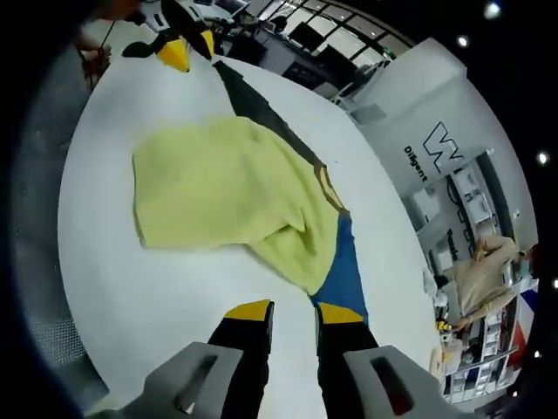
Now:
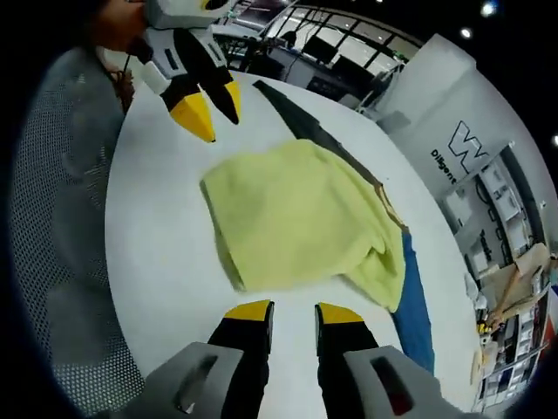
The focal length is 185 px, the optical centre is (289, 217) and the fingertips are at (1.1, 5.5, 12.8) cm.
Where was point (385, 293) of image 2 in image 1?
[303, 273]
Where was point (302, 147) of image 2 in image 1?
[237, 123]
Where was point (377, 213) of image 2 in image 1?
[310, 192]
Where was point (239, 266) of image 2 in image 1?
[143, 225]
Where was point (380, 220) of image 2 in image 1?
[311, 199]
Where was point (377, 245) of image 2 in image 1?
[292, 221]
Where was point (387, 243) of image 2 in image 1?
[309, 221]
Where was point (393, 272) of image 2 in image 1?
[313, 252]
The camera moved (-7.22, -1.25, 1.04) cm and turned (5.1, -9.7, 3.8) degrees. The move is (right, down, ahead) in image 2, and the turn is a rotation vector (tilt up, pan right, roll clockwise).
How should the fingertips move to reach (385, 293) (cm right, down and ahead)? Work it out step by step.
Match in image 1: (303, 273)
Lens distortion: too large to triangulate
Depth by eye ≈ 21.7 cm
Right of the camera ≈ 13.5 cm
Down from the camera ≈ 10.6 cm
From the fingertips = (right, down, depth) − fingertips = (13.5, 10.6, 21.7) − (1.1, 5.5, 12.8) = (12.4, 5.1, 8.9) cm
If I closed now, would that point be between the fingertips? no
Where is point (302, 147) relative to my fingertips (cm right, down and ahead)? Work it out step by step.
Match in image 1: (237, 123)
Lens distortion: too large to triangulate
Depth by eye ≈ 30.2 cm
Right of the camera ≈ 2.4 cm
Down from the camera ≈ -12.2 cm
From the fingertips = (right, down, depth) − fingertips = (2.4, -12.2, 30.2) − (1.1, 5.5, 12.8) = (1.3, -17.7, 17.4) cm
If I closed now, would that point be between the fingertips? no
